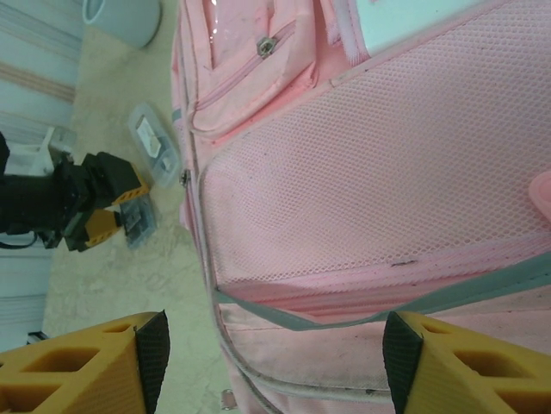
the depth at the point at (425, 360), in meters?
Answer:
The point at (425, 360) sits about 0.070 meters away.
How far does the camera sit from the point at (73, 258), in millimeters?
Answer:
It's 552 millimeters away.
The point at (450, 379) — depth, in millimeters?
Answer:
Somewhere near 61 millimeters.
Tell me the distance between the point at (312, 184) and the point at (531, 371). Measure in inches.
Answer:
I'd say 4.8 inches.
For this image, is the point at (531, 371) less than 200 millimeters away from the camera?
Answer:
Yes
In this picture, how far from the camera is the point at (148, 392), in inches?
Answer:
Somewhere near 3.2 inches.
